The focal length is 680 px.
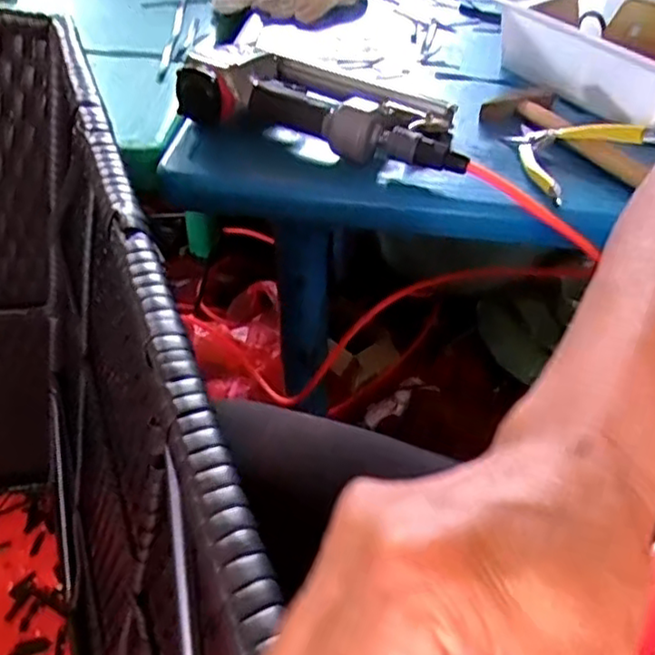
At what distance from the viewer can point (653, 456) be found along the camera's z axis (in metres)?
0.178

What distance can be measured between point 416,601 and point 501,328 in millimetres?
1076

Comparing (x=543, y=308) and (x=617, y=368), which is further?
(x=543, y=308)

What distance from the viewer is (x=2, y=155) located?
0.643m

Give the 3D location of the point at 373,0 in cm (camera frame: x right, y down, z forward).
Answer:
(7.1, -51.0, 105.3)

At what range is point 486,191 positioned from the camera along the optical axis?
60.5cm

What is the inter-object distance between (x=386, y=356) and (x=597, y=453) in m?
0.946

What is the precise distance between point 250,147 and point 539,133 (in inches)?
11.53

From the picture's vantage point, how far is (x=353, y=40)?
36.10 inches

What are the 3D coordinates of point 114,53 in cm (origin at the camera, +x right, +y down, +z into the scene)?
(-28.4, -36.6, 90.1)

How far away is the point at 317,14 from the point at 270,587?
96.7cm

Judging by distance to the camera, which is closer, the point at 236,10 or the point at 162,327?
the point at 162,327

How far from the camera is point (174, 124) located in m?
0.689

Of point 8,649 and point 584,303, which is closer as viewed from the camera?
point 584,303

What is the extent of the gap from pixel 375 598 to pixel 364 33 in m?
0.933

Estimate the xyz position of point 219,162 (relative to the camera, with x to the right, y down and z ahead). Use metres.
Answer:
(-0.103, -0.157, 0.644)

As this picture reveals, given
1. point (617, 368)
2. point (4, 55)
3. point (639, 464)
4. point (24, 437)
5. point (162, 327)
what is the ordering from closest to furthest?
point (639, 464), point (617, 368), point (162, 327), point (4, 55), point (24, 437)

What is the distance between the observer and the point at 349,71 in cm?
84.4

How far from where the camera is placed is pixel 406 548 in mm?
144

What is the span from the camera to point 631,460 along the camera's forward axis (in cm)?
17.6

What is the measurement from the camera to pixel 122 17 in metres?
0.974

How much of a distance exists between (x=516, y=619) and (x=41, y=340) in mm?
750

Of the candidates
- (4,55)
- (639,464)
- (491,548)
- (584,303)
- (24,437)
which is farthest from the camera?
(24,437)
